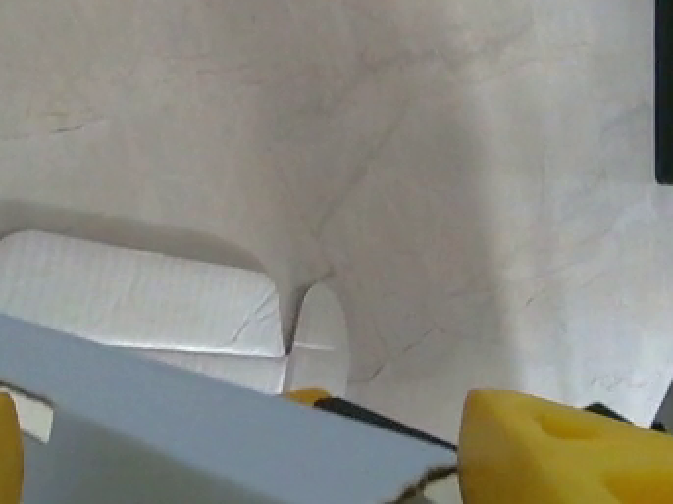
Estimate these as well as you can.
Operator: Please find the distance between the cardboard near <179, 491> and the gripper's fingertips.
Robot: Roughly 0.012 m.
